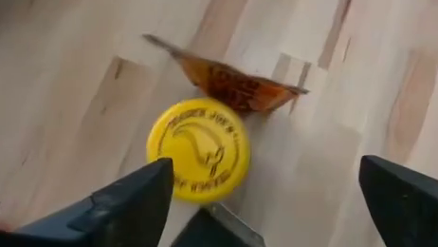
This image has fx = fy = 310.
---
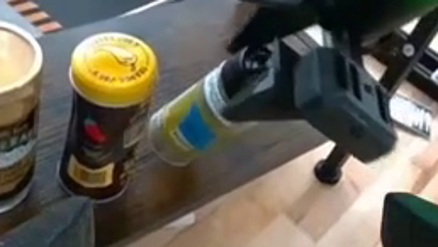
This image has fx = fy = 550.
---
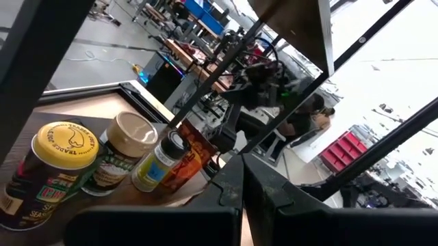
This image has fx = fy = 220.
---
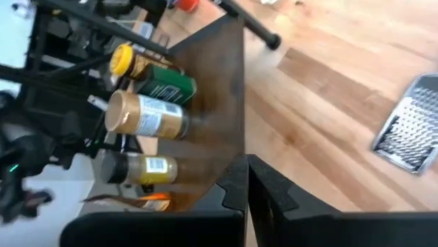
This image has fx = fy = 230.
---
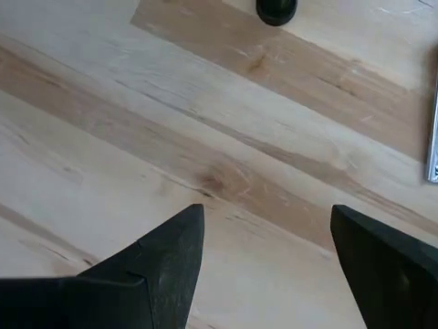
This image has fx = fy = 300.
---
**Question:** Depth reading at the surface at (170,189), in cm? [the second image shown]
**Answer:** Approximately 39.9 cm

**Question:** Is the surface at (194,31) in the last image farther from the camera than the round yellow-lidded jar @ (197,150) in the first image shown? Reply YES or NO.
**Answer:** YES

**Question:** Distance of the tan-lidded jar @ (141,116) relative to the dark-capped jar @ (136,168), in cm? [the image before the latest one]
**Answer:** Approximately 7.9 cm

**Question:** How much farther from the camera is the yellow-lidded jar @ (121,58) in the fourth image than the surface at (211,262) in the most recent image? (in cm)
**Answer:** 12.5 cm

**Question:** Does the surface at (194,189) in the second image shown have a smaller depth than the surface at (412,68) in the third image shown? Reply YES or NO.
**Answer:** YES

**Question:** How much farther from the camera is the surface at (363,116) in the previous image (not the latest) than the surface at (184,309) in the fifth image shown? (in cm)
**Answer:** 22.3 cm

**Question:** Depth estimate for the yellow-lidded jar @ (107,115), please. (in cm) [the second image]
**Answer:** Approximately 31.3 cm

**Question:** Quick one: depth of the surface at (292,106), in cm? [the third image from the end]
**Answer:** Approximately 57.7 cm

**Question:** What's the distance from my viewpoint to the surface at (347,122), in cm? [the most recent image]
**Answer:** Approximately 21.0 cm

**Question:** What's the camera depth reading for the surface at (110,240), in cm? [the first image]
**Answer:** Approximately 6.8 cm

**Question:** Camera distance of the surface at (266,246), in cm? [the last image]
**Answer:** Approximately 21.8 cm

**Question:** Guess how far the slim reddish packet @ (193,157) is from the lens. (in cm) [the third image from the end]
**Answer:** Approximately 46.6 cm

